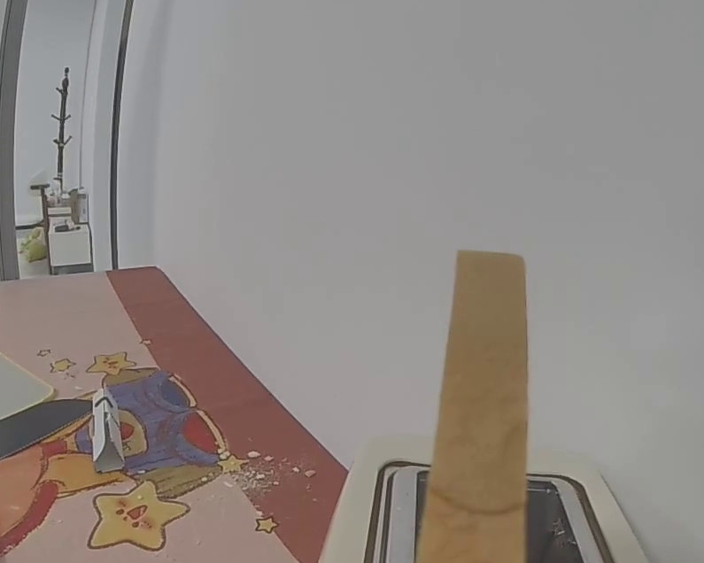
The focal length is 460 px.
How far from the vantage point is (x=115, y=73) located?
2.77 m

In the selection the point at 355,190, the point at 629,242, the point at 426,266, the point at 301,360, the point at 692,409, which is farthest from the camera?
the point at 301,360

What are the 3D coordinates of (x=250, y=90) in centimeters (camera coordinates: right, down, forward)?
(-13.4, -23.9, 57.7)

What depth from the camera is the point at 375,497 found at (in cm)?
17.9

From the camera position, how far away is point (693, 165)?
6.34 inches

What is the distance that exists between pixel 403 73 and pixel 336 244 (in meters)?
0.16

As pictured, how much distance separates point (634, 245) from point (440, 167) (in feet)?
0.47

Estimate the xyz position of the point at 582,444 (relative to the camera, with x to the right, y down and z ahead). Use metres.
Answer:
(0.120, 0.087, 0.213)

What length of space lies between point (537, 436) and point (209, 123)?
672 millimetres

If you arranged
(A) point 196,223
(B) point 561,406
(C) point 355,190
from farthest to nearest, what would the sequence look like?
1. (A) point 196,223
2. (C) point 355,190
3. (B) point 561,406

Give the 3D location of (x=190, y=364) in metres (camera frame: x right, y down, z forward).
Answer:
(-0.223, 0.109, 0.629)

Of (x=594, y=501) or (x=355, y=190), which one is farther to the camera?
(x=355, y=190)

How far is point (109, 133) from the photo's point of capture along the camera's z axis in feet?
9.25

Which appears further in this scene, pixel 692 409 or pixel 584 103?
pixel 584 103

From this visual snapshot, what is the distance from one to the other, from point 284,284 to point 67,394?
306 millimetres

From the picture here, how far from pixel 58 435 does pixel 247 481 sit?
222 millimetres

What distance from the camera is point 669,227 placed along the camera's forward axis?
172 mm

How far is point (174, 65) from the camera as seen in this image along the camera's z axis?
0.94 m

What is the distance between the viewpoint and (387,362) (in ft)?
1.18

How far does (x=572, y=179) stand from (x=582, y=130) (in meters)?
0.03

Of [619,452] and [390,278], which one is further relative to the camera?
[390,278]

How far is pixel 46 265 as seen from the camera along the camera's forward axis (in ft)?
11.03

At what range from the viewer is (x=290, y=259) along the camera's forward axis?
0.49 m
